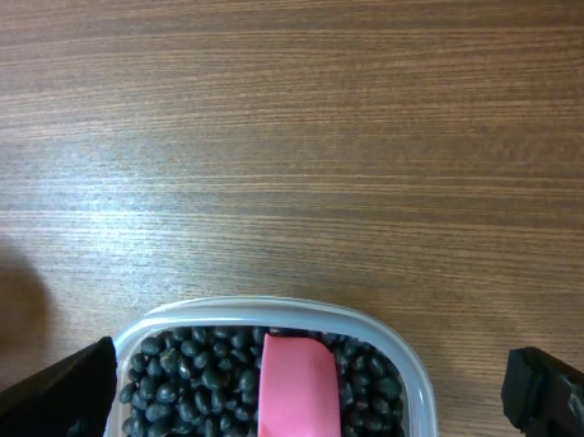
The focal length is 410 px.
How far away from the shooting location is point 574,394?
0.231 feet

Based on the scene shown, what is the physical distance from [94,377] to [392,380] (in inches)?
6.02

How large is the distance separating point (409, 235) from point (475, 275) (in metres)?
0.04

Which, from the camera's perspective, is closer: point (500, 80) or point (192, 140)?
point (500, 80)

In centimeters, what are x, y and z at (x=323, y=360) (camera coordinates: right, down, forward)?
(1.6, 6.9, 19.9)

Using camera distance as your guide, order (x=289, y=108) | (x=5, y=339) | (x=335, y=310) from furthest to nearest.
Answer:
1. (x=5, y=339)
2. (x=289, y=108)
3. (x=335, y=310)

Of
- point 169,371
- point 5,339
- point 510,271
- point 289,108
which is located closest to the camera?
point 169,371

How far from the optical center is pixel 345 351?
20.6 centimetres

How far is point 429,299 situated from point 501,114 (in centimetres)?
11.7

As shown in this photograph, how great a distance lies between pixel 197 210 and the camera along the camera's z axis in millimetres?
283

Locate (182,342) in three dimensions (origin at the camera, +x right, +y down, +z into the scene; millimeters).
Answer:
(-54, 61, 208)

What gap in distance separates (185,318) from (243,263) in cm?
7.4

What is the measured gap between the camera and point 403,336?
24.0cm

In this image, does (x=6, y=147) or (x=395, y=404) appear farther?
(x=6, y=147)

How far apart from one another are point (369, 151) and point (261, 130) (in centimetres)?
7.4

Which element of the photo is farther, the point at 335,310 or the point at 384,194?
the point at 384,194

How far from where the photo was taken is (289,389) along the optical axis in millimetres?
184

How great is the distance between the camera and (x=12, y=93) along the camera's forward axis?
1.102 feet

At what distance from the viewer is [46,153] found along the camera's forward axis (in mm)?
322

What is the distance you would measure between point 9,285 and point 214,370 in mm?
210

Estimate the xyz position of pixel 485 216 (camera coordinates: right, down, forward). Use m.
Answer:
(0.112, -0.001, 0.232)

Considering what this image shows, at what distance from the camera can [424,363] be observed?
9.26 inches

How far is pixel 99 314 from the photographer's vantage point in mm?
297
